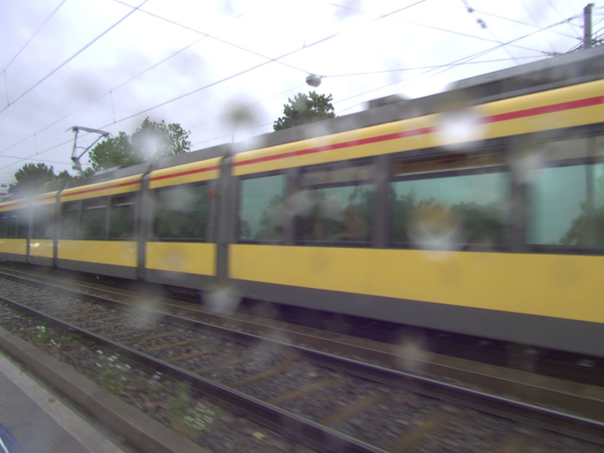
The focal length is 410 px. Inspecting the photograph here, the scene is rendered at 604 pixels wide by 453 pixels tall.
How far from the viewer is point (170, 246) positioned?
949cm

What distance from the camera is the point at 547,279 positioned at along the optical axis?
4.15m

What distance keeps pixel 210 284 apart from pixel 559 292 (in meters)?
6.15

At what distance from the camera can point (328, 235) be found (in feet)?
20.6

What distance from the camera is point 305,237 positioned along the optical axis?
655cm

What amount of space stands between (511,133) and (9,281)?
1684cm

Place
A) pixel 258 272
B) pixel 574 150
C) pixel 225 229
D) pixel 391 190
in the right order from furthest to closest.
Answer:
pixel 225 229
pixel 258 272
pixel 574 150
pixel 391 190

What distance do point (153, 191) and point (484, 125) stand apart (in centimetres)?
792

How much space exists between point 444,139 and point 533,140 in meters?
1.02

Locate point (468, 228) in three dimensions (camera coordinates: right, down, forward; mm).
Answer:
(1977, 20, 4780)

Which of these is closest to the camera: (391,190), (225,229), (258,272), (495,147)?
(495,147)

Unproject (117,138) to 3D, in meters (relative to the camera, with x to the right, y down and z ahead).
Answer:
(-21.53, -9.98, 48.96)

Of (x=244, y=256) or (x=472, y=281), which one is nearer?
(x=472, y=281)

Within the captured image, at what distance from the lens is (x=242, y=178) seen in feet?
25.7

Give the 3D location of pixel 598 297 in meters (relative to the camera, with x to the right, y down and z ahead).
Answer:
(2.87, 0.66, 3.86)

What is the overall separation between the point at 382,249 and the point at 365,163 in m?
1.21

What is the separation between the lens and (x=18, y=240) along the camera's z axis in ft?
60.3

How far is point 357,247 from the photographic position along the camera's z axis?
592cm

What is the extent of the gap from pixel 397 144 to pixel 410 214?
3.09ft

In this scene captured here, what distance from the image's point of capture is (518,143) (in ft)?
14.7

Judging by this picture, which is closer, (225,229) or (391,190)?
(391,190)

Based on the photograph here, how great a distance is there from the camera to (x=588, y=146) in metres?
5.79

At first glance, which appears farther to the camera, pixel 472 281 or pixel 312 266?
pixel 312 266
